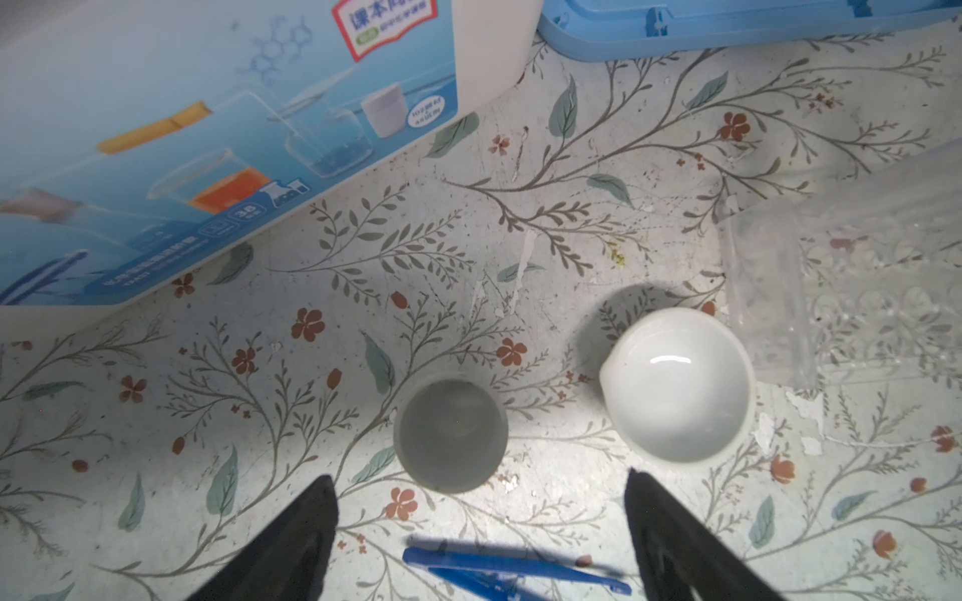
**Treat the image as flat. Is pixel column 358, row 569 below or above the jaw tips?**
Below.

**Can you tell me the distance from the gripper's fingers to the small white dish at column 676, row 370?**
4.5 in.

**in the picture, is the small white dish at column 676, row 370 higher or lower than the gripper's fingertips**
Higher.

